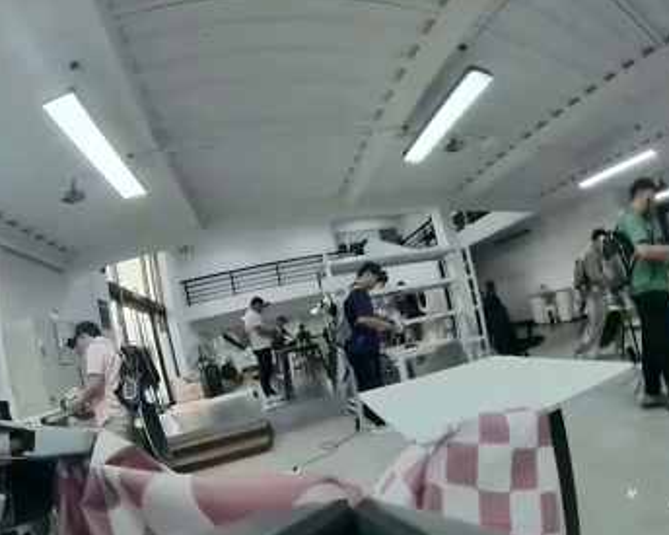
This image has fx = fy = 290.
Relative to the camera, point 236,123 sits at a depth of 2.49 metres.
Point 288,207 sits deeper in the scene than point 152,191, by 1.10 metres.
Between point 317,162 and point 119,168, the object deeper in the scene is point 317,162.
